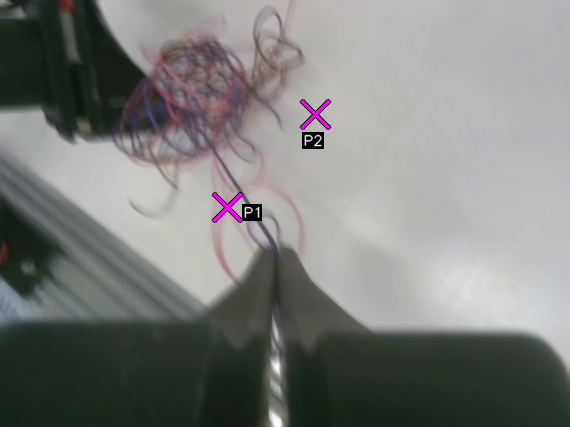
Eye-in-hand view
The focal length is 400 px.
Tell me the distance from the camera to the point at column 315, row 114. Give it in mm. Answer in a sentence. The depth of the point at column 315, row 114 is 359 millimeters.
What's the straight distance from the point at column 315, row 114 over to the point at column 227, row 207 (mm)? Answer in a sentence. distance from the point at column 315, row 114 to the point at column 227, row 207 is roughly 118 millimeters
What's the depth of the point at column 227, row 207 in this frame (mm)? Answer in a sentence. From where the picture was taken, the point at column 227, row 207 is about 375 millimeters away.
